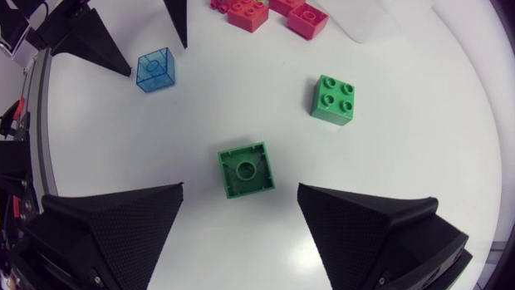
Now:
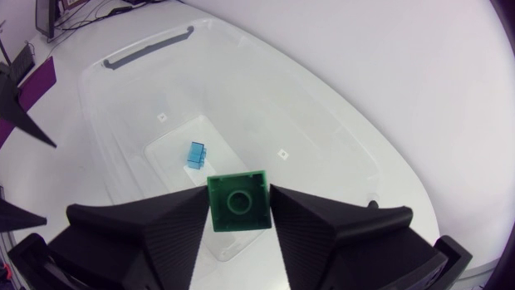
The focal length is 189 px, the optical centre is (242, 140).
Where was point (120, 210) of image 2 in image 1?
on the gripper
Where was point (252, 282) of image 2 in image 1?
[388, 78]
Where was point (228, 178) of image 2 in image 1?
moved
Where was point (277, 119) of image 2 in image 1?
out of view
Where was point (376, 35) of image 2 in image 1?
out of view
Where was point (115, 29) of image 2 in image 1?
out of view
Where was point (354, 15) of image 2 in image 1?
out of view
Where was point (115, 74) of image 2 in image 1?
out of view
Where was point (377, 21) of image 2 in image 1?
out of view
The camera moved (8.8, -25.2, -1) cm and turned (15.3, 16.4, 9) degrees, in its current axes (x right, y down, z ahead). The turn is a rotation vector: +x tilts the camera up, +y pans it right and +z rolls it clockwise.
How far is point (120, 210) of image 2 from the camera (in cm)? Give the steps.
Same point in image 1: it moves with the camera, so can't triangulate
Depth: about 5.8 cm
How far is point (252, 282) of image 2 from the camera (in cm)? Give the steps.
Same point in image 1: (388, 78)
Lens distortion: too large to triangulate
Depth: about 22.1 cm
